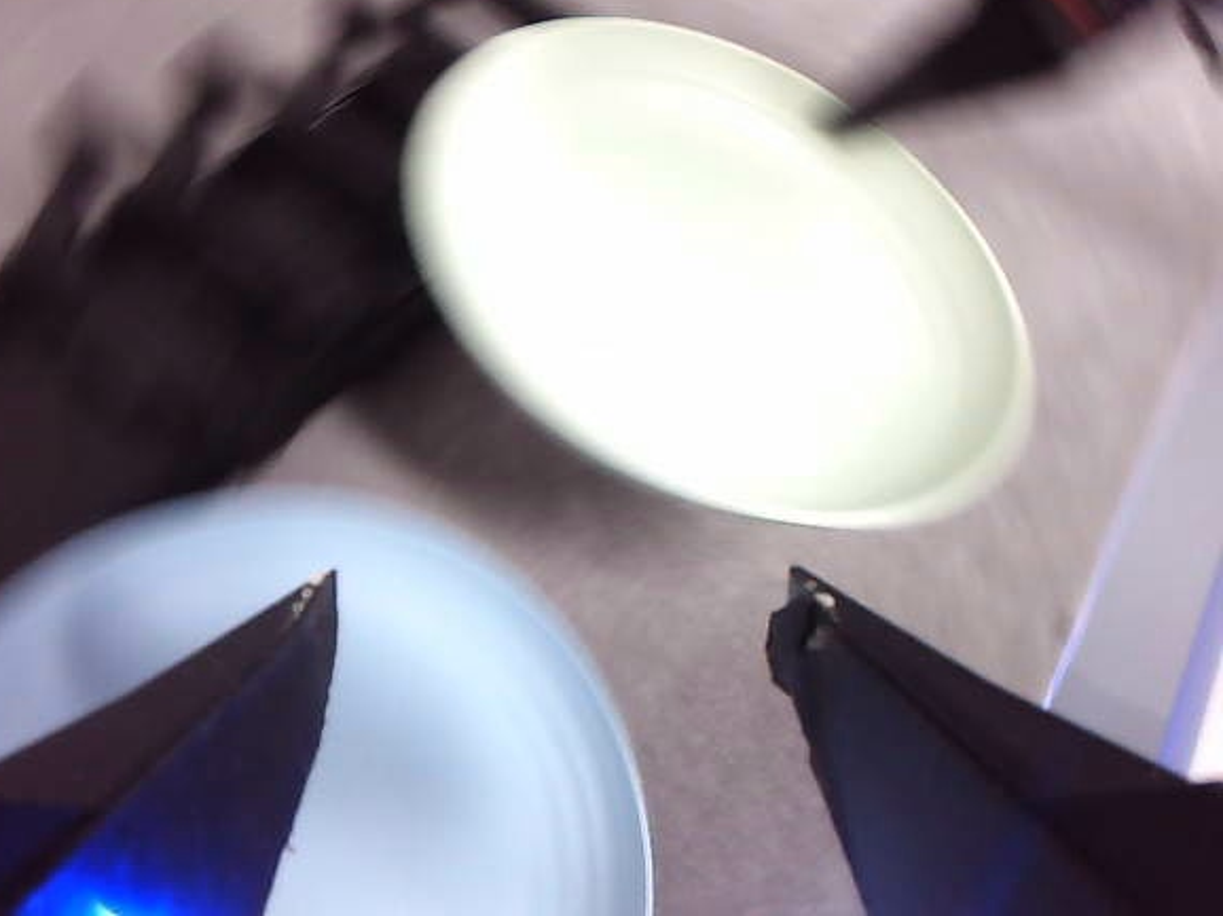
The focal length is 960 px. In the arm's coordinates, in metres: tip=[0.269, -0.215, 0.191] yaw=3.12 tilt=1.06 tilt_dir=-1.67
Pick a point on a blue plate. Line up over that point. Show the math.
Blue plate: pixel (460, 747)
Where the gripper would land: (470, 913)
Error right in the image ≈ -0.006 m
Error up in the image ≈ 0.046 m
Image right, in the arm's axes = (cos(yaw), sin(yaw)) = (cos(3.12), sin(3.12)) = (-1.000, 0.022)
Image up, in the arm's axes = (-sin(yaw), cos(yaw)) = (-0.022, -1.000)
Move = error right * image right + error up * image up = -0.006 * (-1.000, 0.022) + 0.046 * (-0.022, -1.000) = (0.005, -0.046) m
New position = tip + move = (0.269, -0.215) + (0.005, -0.046) = (0.274, -0.261) m
Distance to move = sqrt(0.005^2 + (-0.046)^2) = 0.046 m
Lined up before moving (within 0.02 m)? 0.046 >= 0.02, so no
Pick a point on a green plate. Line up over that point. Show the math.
Green plate: pixel (716, 269)
Where the gripper would land: (470, 913)
Error right in the image ≈ 0.071 m
Error up in the image ≈ 0.195 m
Image right, in the arm's axes = (cos(yaw), sin(yaw)) = (cos(3.12), sin(3.12)) = (-1.000, 0.022)
Image up, in the arm's axes = (-sin(yaw), cos(yaw)) = (-0.022, -1.000)
Move = error right * image right + error up * image up = 0.071 * (-1.000, 0.022) + 0.195 * (-0.022, -1.000) = (-0.075, -0.193) m
New position = tip + move = (0.269, -0.215) + (-0.075, -0.193) = (0.194, -0.408) m
Distance to move = sqrt((-0.075)^2 + (-0.193)^2) = 0.207 m
Lined up before moving (within 0.02 m)? 0.207 >= 0.02, so no
